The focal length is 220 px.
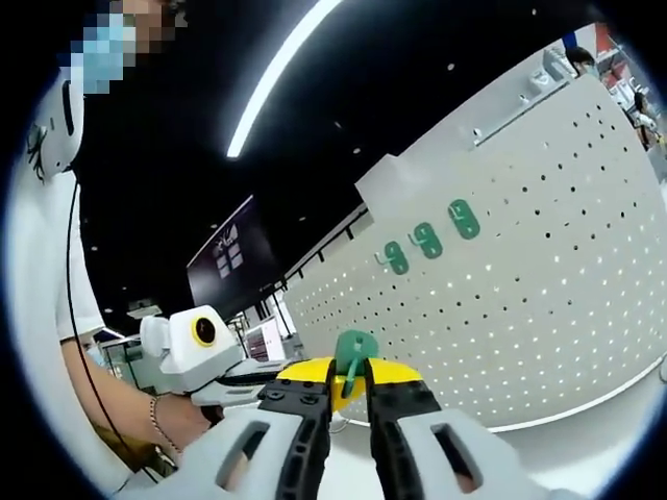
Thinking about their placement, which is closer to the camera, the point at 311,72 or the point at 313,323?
the point at 313,323

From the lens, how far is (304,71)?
152.9cm

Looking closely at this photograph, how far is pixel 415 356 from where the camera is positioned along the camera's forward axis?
28.6 cm

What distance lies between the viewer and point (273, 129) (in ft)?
6.75

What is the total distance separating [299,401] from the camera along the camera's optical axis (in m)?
0.07

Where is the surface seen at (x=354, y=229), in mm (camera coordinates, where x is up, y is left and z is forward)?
(481, -164, 4034)

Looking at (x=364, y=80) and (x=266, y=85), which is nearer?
(x=266, y=85)

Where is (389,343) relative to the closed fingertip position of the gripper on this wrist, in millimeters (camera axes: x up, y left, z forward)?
(-80, -55, 190)

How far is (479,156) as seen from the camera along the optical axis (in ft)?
0.61

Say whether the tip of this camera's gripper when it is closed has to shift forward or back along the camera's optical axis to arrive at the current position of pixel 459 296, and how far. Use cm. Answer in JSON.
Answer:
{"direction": "forward", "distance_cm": 10.4}

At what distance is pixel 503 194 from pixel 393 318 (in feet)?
0.72

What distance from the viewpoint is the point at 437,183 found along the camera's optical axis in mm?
228

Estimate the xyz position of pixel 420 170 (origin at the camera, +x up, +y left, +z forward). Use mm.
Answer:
(1112, -968, 2599)

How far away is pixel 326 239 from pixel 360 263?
419.8 centimetres

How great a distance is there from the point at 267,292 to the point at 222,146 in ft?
6.53

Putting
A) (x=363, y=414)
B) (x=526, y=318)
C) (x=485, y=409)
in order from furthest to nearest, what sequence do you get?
1. (x=363, y=414)
2. (x=485, y=409)
3. (x=526, y=318)

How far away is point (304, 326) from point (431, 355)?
0.30m

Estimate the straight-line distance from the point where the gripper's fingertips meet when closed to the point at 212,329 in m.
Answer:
0.12

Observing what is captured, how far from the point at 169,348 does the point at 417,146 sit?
3090 mm

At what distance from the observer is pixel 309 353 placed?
1.616ft

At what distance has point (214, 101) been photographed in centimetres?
135.3

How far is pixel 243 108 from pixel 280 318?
18.069ft

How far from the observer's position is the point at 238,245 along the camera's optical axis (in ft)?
2.46

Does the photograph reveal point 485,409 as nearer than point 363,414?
Yes

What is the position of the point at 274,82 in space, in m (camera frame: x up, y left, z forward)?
(1.255, 0.517, 1.169)

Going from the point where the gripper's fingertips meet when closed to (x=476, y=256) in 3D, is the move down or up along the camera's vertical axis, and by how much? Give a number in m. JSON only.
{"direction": "up", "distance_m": 0.054}

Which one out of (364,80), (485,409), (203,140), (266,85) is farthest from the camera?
(364,80)
